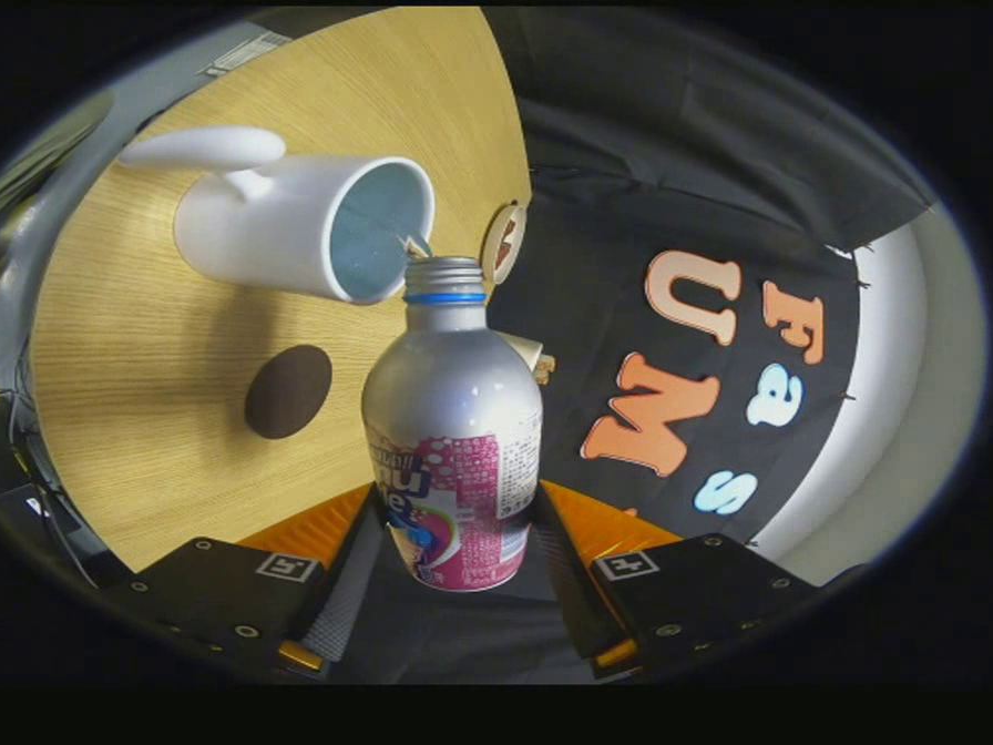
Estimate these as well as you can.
Side to side, the width of the bottle seen at (x=452, y=435) is about 6.2 cm.
The distance between the lens and the white ceramic cup seen at (x=306, y=226) is 11.5 cm.
The bottle seen at (x=452, y=435) is at a depth of 10.7 cm.
